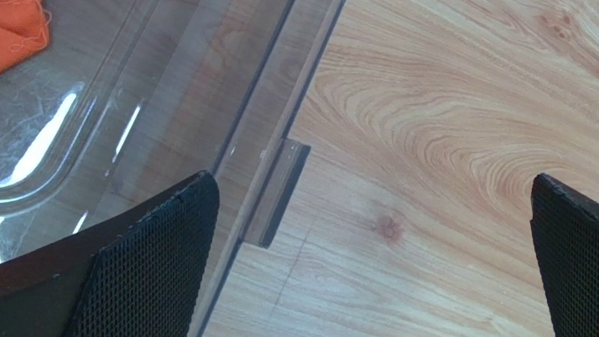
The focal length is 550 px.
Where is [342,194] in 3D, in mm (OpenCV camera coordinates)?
(23, 13, 278)

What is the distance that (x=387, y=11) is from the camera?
0.930 feet

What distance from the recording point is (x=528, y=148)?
1.020 feet

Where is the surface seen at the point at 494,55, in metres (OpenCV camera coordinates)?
(0.114, -0.066, 0.303)

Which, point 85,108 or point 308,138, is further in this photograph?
point 308,138

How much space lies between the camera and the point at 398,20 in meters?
0.285

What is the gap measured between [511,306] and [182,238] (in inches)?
9.46

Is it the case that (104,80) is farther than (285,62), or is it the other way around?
(285,62)

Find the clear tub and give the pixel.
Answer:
(247, 65)

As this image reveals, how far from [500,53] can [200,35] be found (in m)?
0.171

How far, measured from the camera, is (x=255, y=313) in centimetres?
26.6

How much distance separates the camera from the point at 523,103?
31.0cm

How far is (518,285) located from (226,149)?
185 mm

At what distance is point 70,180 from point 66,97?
0.114ft

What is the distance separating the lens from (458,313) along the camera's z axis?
11.72 inches

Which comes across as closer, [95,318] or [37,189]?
[95,318]

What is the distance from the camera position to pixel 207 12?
10.13 inches

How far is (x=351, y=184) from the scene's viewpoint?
0.915 feet
